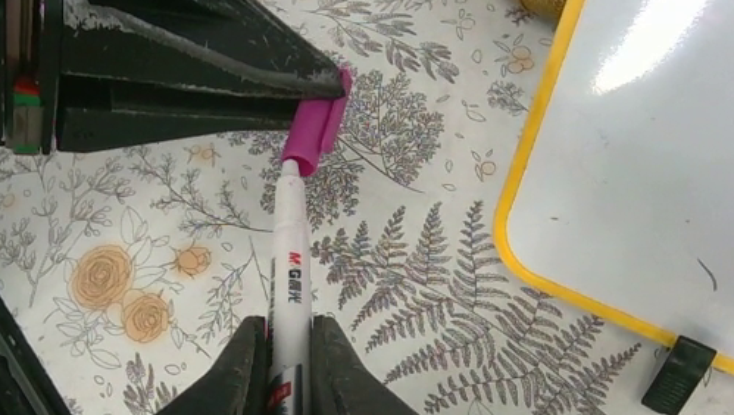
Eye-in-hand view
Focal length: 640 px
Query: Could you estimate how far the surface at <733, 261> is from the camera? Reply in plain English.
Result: The camera is separated from the surface at <733, 261> by 23.9 cm.
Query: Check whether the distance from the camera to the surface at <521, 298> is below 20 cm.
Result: No
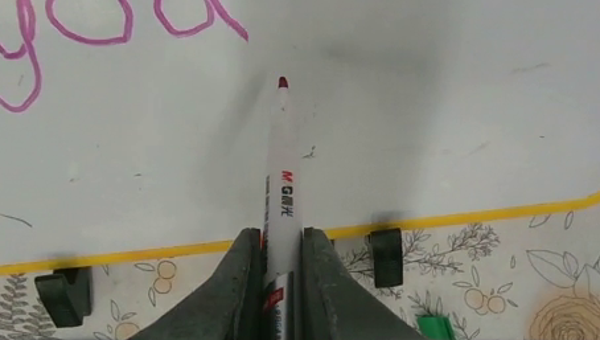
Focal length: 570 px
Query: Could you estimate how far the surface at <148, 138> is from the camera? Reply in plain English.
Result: The camera is separated from the surface at <148, 138> by 22.0 cm.
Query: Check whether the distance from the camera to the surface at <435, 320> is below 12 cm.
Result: No
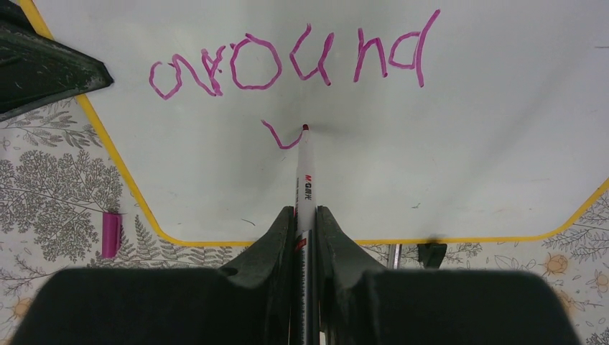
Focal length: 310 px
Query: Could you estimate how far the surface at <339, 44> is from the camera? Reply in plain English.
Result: The camera is separated from the surface at <339, 44> by 15.3 cm.
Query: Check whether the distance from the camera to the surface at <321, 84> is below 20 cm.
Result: Yes
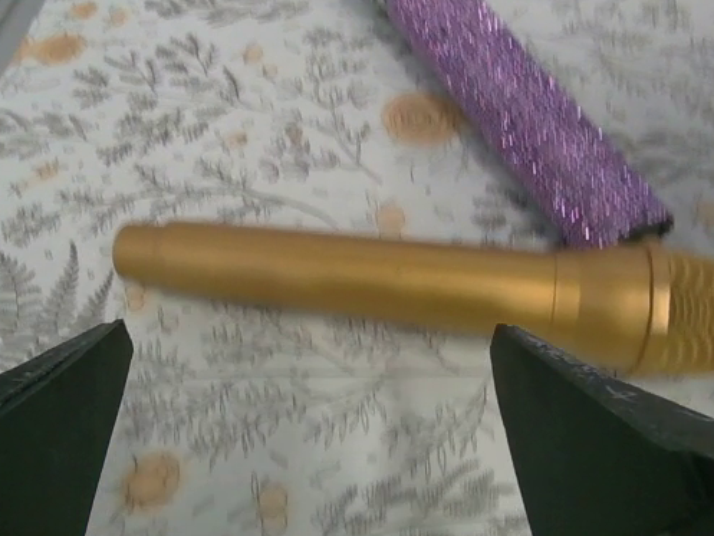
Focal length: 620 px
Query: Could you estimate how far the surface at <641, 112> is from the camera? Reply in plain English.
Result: The camera is separated from the surface at <641, 112> by 31.2 cm.
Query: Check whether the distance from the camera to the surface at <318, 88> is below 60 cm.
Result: Yes
